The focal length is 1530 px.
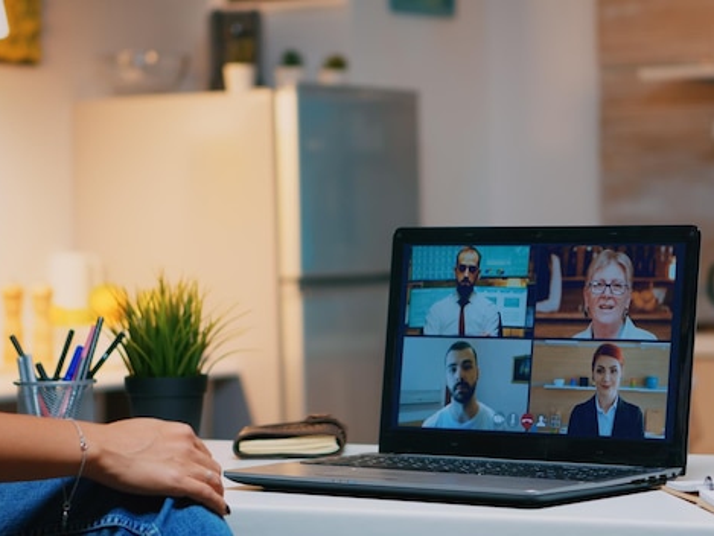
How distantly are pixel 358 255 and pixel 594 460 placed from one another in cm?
272

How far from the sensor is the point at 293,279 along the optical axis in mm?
4274

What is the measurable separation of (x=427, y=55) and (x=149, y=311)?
3.02m

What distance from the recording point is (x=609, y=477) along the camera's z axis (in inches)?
65.2

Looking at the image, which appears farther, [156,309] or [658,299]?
[156,309]

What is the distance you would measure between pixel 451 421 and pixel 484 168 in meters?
3.40

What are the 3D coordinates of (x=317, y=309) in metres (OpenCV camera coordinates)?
(-0.11, 0.12, 4.33)

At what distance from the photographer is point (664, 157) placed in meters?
4.95

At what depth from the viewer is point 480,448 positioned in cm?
186

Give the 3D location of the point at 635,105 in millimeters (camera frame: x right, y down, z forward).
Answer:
(908, -528, 4979)

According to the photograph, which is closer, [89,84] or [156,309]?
[156,309]

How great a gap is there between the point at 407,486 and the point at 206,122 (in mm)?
2885

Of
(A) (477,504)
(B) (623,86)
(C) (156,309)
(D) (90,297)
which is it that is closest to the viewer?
(A) (477,504)

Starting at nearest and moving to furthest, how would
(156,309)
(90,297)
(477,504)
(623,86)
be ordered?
1. (477,504)
2. (156,309)
3. (90,297)
4. (623,86)

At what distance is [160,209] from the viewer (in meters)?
4.47

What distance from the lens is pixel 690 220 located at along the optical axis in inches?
193

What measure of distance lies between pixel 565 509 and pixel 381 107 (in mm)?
3102

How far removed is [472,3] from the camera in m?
5.17

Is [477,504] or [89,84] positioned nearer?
[477,504]

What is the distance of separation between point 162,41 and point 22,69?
57 centimetres

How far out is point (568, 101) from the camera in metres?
5.11

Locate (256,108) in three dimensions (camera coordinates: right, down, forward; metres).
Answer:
(-0.28, -0.45, 4.31)

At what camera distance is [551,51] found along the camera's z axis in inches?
202
